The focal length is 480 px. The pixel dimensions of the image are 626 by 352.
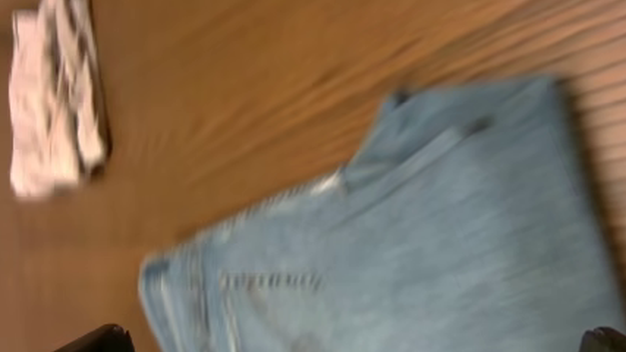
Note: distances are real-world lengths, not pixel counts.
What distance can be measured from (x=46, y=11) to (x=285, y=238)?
52.1cm

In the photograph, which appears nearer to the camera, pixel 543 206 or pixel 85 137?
pixel 543 206

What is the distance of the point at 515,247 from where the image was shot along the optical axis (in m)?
0.20

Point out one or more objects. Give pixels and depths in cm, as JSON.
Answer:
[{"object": "jeans", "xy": [389, 298], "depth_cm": 26.5}]

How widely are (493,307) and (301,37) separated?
10.02 inches

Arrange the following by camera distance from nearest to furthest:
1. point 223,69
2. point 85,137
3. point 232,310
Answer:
point 232,310, point 223,69, point 85,137

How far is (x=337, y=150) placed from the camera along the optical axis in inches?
13.86

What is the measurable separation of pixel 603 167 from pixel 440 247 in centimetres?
9.1

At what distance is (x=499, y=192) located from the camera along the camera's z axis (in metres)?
0.21

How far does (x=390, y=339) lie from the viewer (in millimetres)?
269

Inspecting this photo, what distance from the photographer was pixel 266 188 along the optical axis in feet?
1.36

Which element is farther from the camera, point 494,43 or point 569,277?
point 494,43

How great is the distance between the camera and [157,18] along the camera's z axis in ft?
1.78

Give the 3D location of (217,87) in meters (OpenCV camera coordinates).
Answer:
(-0.089, -0.084, 0.462)

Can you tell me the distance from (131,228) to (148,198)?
62mm

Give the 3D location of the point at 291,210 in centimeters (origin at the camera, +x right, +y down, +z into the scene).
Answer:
(-1.6, 2.6, 36.4)

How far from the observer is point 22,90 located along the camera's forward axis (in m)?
0.72

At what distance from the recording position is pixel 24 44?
76.1cm
